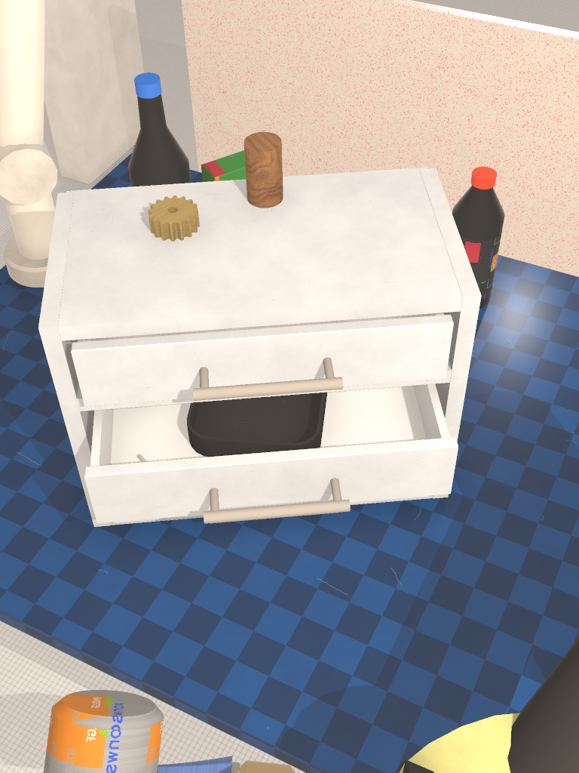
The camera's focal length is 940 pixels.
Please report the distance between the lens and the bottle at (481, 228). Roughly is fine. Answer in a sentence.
The depth of the bottle at (481, 228) is 1.16 meters.

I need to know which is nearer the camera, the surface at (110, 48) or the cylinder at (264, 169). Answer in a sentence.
In the comparison between the surface at (110, 48) and the cylinder at (264, 169), the closer to the camera is the cylinder at (264, 169).

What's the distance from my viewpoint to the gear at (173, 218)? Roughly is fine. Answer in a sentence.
Along the camera's viewing axis, the gear at (173, 218) is 0.89 meters out.

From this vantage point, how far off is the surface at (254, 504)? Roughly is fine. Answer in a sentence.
The picture puts the surface at (254, 504) at a depth of 0.89 meters.

